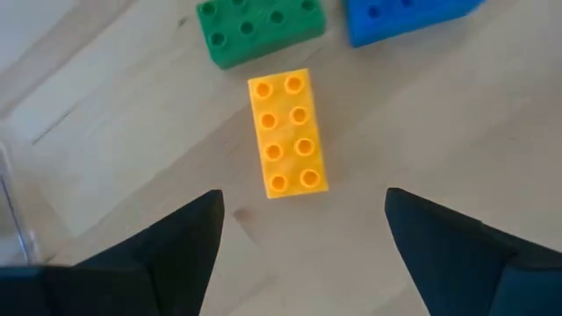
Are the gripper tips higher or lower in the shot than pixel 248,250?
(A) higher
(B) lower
A
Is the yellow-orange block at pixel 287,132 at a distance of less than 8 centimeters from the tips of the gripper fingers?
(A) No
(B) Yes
B
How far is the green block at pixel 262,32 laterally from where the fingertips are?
Left by 2.0 centimeters.
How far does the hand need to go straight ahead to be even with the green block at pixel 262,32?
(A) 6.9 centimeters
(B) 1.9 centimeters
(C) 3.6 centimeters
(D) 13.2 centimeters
A
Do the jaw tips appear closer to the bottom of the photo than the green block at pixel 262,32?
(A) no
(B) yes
B
